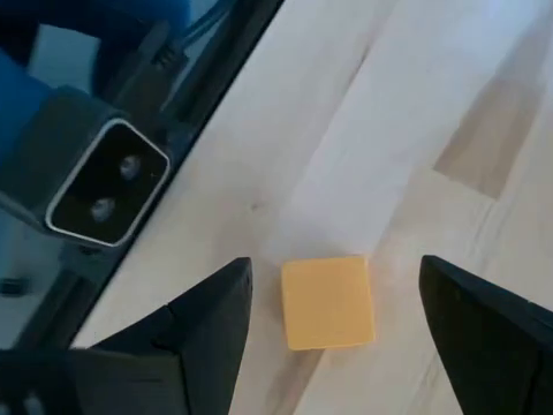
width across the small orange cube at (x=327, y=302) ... 3.1 centimetres
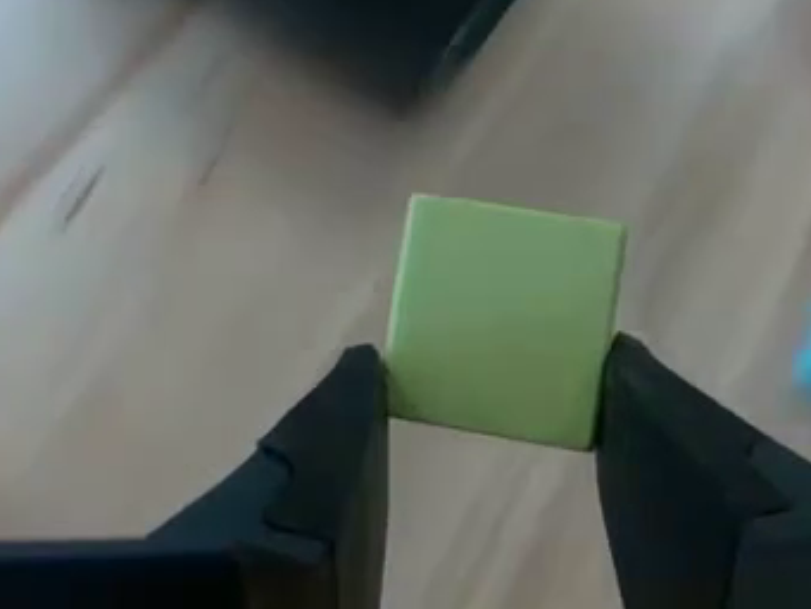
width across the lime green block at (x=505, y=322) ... 2.8 centimetres
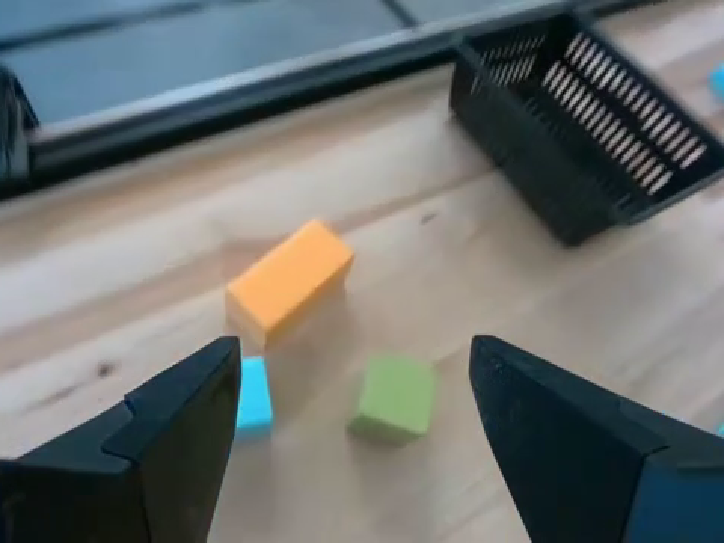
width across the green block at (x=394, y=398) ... 3.2 centimetres
